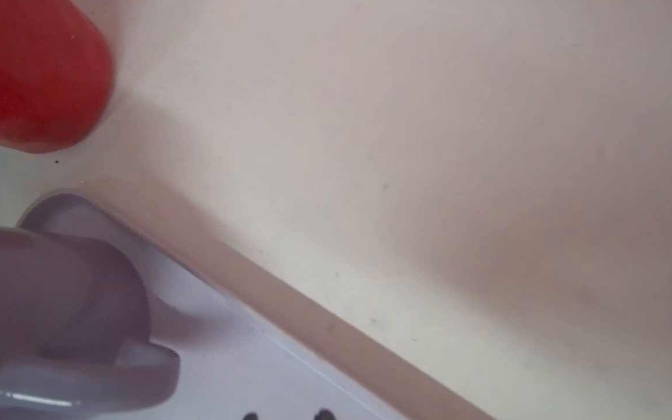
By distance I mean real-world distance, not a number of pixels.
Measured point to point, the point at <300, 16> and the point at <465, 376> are 6.7 in apart.
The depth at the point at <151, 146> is 7.7 in.
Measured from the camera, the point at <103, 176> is 7.8 in away.
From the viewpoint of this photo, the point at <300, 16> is 7.7 in away.
